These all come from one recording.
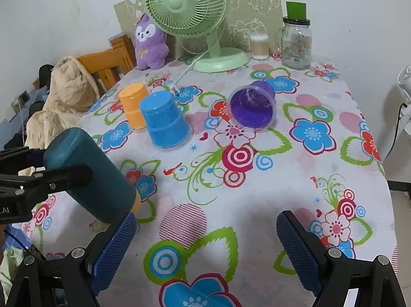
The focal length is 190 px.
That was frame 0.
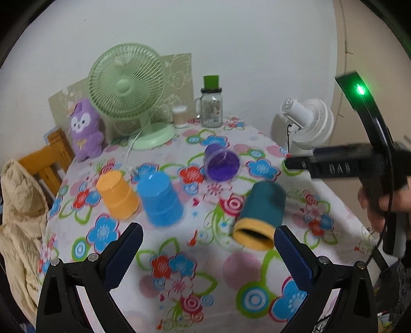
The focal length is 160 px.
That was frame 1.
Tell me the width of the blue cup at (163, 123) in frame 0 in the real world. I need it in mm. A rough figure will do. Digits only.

58

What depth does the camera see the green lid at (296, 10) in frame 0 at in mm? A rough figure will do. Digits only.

318

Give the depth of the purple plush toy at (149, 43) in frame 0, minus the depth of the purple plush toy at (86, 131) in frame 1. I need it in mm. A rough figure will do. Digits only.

131

